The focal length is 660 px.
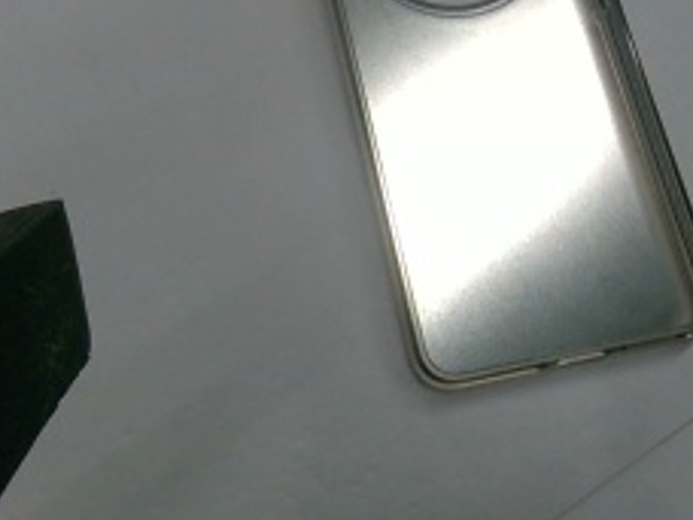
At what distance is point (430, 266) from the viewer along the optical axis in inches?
6.48

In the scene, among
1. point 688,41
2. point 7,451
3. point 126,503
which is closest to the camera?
point 7,451

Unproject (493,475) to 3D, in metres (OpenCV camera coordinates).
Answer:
(0.034, 0.050, 0.150)

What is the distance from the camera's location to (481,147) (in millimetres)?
175

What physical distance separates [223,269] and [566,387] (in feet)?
0.289

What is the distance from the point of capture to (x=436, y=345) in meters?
0.159

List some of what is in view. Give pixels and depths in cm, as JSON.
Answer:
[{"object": "phone case", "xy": [518, 156], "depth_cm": 17.5}]

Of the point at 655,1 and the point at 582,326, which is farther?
the point at 655,1

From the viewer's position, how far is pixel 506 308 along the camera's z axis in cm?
16.2

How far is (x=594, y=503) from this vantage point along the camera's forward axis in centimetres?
14.9

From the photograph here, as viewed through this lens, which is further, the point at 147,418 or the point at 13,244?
the point at 147,418

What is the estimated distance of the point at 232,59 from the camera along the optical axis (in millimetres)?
179

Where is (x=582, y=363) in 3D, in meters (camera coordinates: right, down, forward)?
(0.058, 0.025, 0.159)

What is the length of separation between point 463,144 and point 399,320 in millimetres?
51

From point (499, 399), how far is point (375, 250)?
47mm

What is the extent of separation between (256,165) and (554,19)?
3.76 inches

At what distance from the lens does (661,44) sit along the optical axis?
18.8 centimetres

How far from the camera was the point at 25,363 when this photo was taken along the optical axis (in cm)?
7.7
